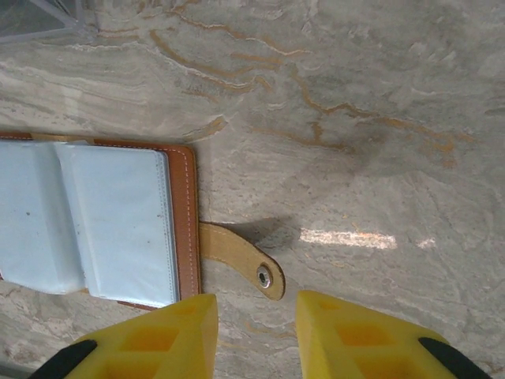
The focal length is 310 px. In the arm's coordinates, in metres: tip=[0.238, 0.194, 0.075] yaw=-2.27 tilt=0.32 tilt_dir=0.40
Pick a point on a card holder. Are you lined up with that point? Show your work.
Card holder: at (119, 213)
Where the gripper would land: (292, 225)
Gap right in the image: about -0.089 m
Gap up in the image: about 0.003 m
Image right, in the arm's axes = (cos(yaw), sin(yaw)) = (cos(-2.27), sin(-2.27)) = (-0.644, -0.765)
Image up, in the arm's axes = (-sin(yaw), cos(yaw)) = (0.765, -0.644)
Move = gap right * image right + gap up * image up = -0.089 * (-0.644, -0.765) + 0.003 * (0.765, -0.644) = (0.060, 0.066) m
Goal = tip + move = (0.238, 0.194) + (0.060, 0.066) = (0.298, 0.260) m
Length of the move = sqrt(0.060^2 + 0.066^2) = 0.089 m
Lined up (within 0.02 m)? 0.089 >= 0.02, so no
